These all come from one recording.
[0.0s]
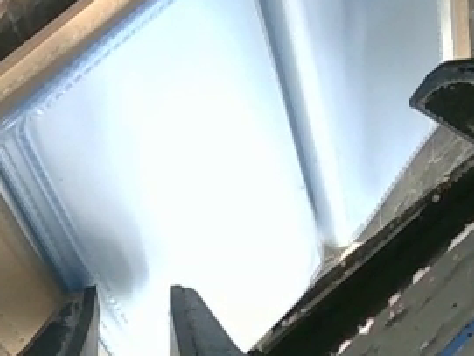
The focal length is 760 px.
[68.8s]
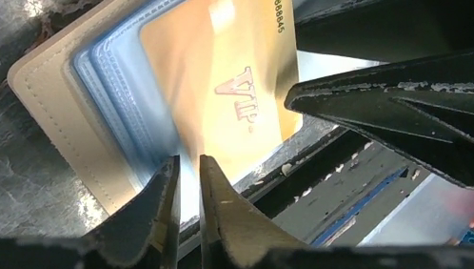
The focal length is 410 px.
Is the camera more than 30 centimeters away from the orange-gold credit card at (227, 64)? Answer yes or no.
No
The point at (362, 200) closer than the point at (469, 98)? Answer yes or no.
No
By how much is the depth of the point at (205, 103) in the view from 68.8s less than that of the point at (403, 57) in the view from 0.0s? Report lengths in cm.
6.1 centimeters
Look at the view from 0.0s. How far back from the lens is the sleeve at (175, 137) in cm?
14.8 centimeters
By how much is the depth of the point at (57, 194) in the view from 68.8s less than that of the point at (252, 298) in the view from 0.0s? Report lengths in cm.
6.0 centimeters
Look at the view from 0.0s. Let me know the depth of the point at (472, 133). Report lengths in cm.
17.1 centimeters
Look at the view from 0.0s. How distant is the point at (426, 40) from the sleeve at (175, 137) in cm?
8.8 centimeters
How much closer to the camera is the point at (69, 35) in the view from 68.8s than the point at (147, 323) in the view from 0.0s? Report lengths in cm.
6.1 centimeters
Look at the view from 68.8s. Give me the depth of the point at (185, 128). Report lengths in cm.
13.9 centimeters
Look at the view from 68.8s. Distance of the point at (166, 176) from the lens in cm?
11.7 centimeters
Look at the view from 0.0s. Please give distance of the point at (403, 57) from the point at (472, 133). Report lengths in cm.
3.7 centimeters
